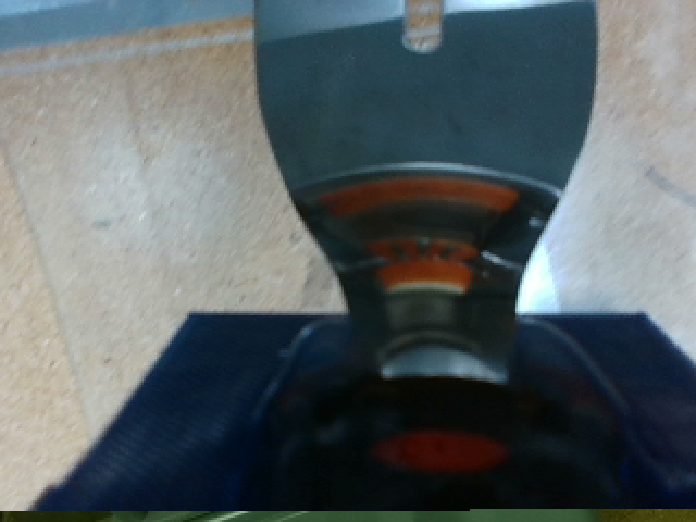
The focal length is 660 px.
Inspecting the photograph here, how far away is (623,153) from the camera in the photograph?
25.8 cm

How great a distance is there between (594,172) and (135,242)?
0.602 feet

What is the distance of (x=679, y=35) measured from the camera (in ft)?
0.812

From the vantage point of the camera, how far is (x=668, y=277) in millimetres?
270

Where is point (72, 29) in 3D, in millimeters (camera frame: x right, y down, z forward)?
(-103, -83, 241)

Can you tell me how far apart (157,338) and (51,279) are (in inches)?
1.90

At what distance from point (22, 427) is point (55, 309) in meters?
0.057

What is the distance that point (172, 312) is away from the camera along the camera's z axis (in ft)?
0.902

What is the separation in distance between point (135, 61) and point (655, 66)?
0.639 ft

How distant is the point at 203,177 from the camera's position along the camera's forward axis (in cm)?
26.2

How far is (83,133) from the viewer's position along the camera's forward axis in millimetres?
258

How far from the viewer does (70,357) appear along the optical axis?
0.280 m

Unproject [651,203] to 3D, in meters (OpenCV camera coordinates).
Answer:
(0.115, -0.022, 0.263)

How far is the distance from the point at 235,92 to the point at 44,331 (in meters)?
0.128

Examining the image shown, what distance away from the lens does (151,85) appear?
254mm

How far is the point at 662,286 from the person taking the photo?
27.1 centimetres

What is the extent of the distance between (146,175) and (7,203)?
0.057m

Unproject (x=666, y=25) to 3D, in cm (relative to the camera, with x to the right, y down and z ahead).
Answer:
(11.3, -8.7, 24.7)
